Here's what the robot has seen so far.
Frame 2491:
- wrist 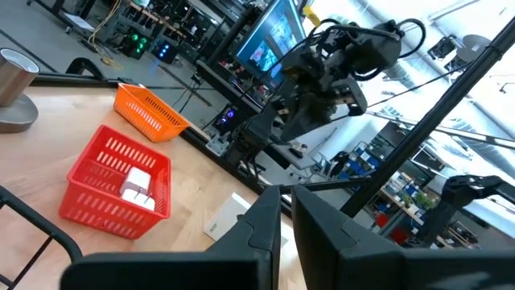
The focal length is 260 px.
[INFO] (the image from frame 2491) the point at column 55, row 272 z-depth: 8.9 inches.
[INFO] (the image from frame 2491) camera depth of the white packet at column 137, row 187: 14.0 inches.
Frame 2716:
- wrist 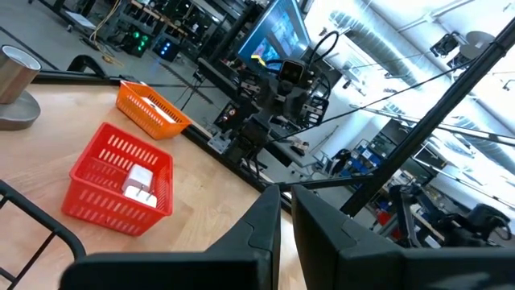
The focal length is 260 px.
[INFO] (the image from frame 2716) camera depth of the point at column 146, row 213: 11.5 inches.
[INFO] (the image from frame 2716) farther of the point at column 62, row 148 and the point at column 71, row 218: The point at column 62, row 148.
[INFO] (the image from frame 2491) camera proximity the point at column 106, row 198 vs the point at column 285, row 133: The point at column 106, row 198.
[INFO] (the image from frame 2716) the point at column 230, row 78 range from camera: 53.9 inches.
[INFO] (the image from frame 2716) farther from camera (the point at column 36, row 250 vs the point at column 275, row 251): The point at column 36, row 250.
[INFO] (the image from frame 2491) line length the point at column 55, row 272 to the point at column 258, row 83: 55.9 inches.
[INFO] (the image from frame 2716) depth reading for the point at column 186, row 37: 153.9 inches.
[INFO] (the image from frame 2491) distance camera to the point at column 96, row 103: 21.1 inches.
